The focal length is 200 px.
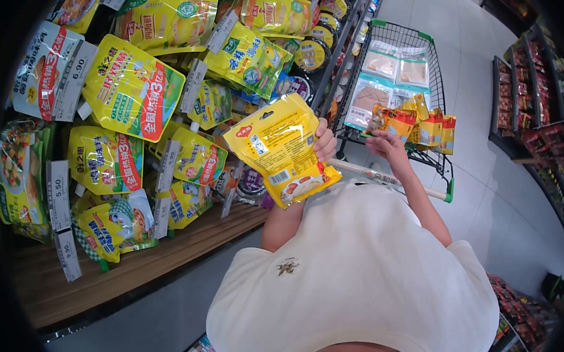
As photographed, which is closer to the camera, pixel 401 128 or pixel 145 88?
pixel 145 88

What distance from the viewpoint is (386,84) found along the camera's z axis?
0.834m

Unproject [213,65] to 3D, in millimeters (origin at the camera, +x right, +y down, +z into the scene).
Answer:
(-149, -238, 352)

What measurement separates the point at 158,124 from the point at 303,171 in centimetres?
27.4

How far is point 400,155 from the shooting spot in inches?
16.99

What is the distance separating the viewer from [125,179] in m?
0.288

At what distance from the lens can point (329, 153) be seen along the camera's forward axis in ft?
1.265

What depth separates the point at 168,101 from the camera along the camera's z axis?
0.793 feet

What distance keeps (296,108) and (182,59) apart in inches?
13.41

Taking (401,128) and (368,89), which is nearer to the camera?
(401,128)

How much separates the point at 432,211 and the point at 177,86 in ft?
1.923

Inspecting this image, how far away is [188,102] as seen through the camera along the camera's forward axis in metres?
0.314

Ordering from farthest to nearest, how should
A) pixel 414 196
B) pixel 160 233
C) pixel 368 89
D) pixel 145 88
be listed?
1. pixel 368 89
2. pixel 414 196
3. pixel 160 233
4. pixel 145 88

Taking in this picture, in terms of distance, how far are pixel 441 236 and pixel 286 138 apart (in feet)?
1.356

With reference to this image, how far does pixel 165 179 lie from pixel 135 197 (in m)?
0.078

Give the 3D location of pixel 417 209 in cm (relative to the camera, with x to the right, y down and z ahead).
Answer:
(32.4, 7.8, 38.0)

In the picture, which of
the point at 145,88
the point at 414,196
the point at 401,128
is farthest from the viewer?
the point at 401,128

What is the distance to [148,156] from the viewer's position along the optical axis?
44.1 cm

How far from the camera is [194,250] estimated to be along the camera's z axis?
0.483 meters

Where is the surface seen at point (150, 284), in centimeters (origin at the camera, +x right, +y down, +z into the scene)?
(-29.6, 23.4, 30.8)

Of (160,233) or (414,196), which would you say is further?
(414,196)

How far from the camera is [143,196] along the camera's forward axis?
1.047 feet

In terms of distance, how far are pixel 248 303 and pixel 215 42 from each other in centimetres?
43.1
